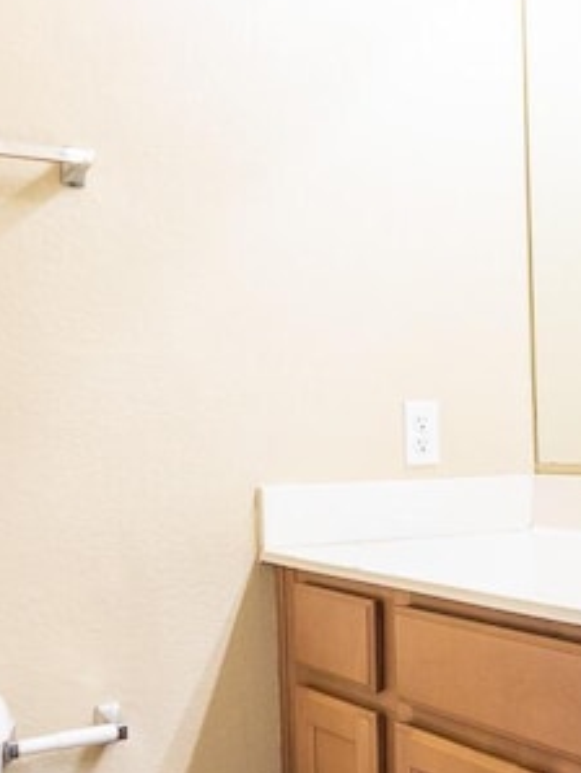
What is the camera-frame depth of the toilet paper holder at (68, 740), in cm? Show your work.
Edges: (5, 763), (125, 719)
Physical size across the view ≈ 17.5 cm
Size in pixels = √((125 − 5)² + (763 − 719)²) = 128 px
Focal length ≈ 1140 px
Depth = focal length × physical size / size in pixels = 1140 × 17.5 / 128 = 155.9 cm
